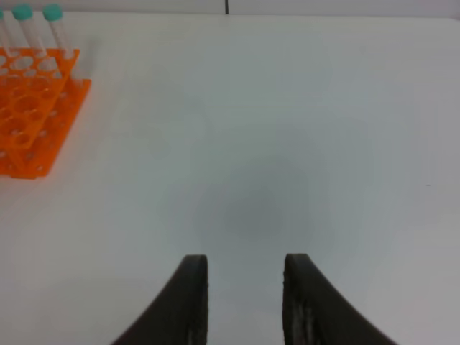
the rack located at x=29, y=122 distance from viewpoint: 429 millimetres
the rack located at x=29, y=122 side relative to gripper (left/right): left
